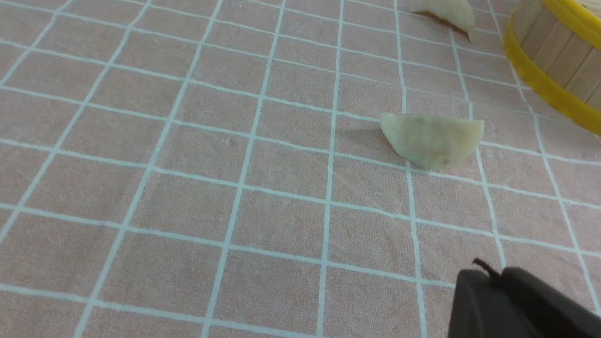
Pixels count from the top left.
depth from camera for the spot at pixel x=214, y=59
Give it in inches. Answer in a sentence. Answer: The z-distance from the camera to the spot at pixel x=214, y=59 is 14.3 in.
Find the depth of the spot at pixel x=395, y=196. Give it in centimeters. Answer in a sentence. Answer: The distance from the camera to the spot at pixel x=395, y=196 is 30.3 cm.
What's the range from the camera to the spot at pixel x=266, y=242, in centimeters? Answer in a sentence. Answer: The spot at pixel x=266, y=242 appears at a camera distance of 25.9 cm.
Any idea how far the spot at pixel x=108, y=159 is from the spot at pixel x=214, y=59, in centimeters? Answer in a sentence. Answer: As the crow flies, the spot at pixel x=108, y=159 to the spot at pixel x=214, y=59 is 12.2 cm.
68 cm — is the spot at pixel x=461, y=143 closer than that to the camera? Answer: Yes.
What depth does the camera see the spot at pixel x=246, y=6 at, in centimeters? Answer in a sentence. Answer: The spot at pixel x=246, y=6 appears at a camera distance of 42.6 cm.
